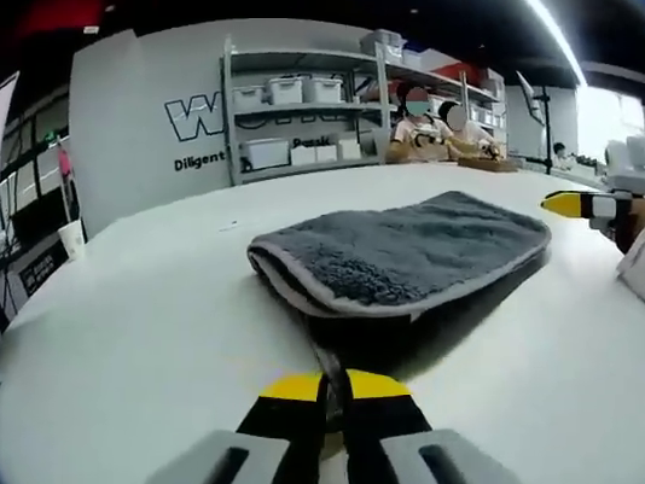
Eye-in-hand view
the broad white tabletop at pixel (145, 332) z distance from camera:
167 mm
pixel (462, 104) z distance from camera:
2862 mm
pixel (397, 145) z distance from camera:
1518 mm
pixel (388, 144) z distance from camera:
1699 mm
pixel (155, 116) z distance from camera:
1925 mm
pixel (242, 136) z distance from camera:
2424 mm
